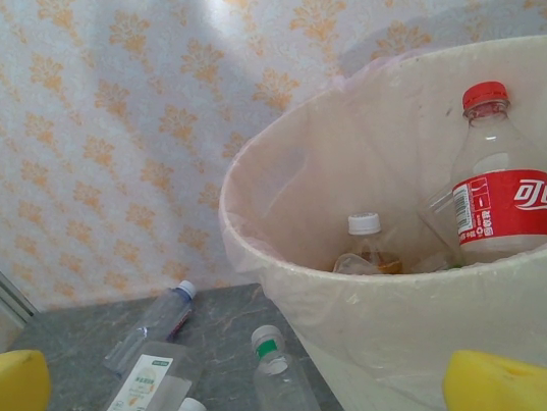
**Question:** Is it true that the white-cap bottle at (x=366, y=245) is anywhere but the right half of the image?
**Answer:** No

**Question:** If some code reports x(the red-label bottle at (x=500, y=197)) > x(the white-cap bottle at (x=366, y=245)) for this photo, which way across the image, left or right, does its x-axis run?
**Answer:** Right

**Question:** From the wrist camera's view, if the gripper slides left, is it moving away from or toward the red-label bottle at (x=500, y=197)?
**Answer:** Away from

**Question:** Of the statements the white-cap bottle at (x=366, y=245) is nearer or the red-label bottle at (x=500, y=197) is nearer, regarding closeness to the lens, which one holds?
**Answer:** The red-label bottle is nearer

